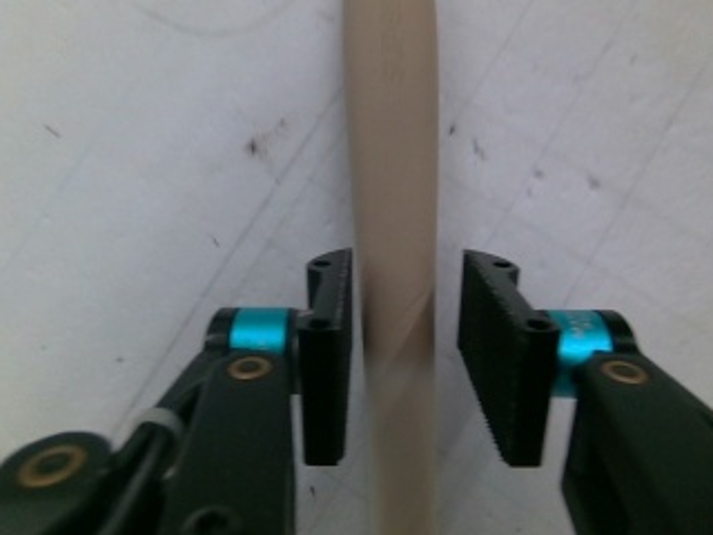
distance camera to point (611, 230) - 12.0 cm.
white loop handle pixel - Not in this picture.
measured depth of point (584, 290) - 11.8 cm.
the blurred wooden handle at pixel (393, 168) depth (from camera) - 9.5 cm.
